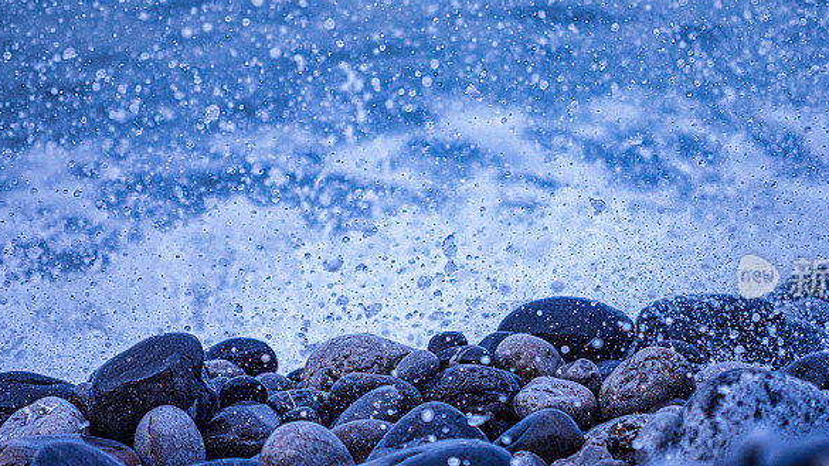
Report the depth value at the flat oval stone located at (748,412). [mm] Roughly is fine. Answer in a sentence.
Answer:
The flat oval stone located at (748,412) lies at roughly 1133 millimetres from the camera.
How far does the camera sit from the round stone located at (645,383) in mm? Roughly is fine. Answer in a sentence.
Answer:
In this image, the depth of the round stone located at (645,383) is roughly 1532 millimetres.
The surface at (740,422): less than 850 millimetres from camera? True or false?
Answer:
False.
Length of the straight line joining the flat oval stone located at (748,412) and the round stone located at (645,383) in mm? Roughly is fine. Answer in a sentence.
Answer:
The round stone located at (645,383) lies at a distance from the flat oval stone located at (748,412) of about 401 millimetres.
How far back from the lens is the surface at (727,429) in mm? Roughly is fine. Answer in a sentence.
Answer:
The z-distance from the camera to the surface at (727,429) is 1134 millimetres.
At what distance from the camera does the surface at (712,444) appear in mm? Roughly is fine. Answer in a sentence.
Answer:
The image puts the surface at (712,444) at a depth of 1140 millimetres.
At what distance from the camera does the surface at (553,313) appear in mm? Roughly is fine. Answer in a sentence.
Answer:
The surface at (553,313) has a depth from the camera of 2062 millimetres.
